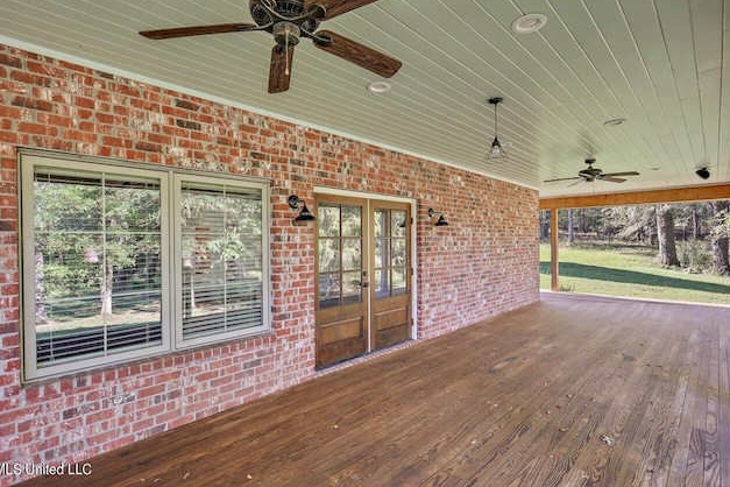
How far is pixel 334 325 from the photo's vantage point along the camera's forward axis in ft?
13.8

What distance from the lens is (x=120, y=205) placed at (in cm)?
267

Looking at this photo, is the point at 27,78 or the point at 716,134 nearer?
the point at 27,78

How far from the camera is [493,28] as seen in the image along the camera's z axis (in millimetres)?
2055

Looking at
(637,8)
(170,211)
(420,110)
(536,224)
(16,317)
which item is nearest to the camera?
(637,8)

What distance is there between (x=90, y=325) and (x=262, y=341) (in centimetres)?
133

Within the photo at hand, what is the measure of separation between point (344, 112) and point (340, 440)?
282 cm

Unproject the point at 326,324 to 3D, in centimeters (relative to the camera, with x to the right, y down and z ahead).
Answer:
(-44, 92, 412)

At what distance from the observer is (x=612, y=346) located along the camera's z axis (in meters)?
5.01

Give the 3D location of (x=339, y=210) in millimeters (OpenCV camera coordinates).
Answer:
(-304, -392, 4283)

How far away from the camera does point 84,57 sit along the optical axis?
7.81 ft

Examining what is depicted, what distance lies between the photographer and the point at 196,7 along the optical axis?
6.13ft

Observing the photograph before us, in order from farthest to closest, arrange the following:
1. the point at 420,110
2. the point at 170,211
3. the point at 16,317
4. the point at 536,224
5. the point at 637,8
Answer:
the point at 536,224 > the point at 420,110 > the point at 170,211 > the point at 16,317 > the point at 637,8

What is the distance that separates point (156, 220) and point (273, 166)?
1.15 m

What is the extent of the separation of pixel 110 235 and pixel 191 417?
61.1 inches

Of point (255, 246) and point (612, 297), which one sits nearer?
point (255, 246)

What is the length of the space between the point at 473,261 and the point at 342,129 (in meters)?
3.56

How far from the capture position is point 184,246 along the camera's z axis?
2.97 m

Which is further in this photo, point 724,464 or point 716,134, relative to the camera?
point 716,134

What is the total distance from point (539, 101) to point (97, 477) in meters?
4.25

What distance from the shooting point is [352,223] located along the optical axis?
14.6ft

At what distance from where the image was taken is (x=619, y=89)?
9.47 feet

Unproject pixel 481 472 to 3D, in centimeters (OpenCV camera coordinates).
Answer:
(73, 143, 228)
